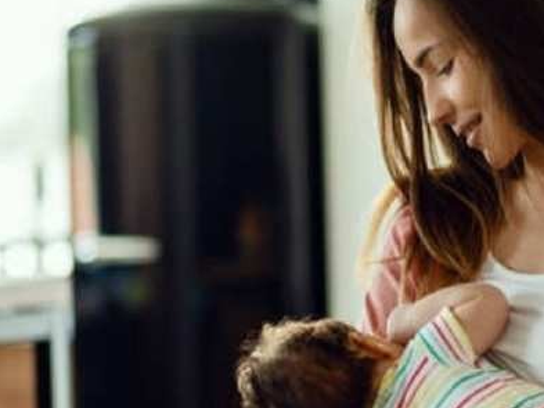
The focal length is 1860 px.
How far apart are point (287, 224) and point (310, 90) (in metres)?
0.29

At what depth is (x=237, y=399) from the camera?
3.84 meters

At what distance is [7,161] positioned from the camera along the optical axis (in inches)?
262

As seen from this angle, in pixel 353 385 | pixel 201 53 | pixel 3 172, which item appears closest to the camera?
pixel 353 385

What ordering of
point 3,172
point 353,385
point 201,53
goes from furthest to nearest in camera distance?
1. point 3,172
2. point 201,53
3. point 353,385

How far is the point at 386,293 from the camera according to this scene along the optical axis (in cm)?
215

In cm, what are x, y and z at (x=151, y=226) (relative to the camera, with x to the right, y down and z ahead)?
(-25, 5, 389)

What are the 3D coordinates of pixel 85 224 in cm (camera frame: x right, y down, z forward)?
(-42, 5, 417)

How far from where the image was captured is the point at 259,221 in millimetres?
3877

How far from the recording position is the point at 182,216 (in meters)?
3.86

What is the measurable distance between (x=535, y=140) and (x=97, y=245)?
1.96m

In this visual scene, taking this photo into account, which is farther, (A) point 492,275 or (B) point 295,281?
(B) point 295,281

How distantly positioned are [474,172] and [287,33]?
1.77 meters

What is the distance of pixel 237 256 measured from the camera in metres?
3.87

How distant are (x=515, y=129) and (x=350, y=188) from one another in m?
1.97

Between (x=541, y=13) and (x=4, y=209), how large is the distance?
487 cm

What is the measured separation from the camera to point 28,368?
442cm

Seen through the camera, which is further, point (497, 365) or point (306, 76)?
point (306, 76)

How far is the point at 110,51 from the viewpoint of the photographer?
3915 millimetres

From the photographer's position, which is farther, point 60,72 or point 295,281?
point 60,72

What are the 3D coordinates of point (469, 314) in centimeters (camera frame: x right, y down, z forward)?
(20, 11, 192)

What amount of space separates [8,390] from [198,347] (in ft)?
2.40

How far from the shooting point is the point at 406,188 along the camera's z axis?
217cm
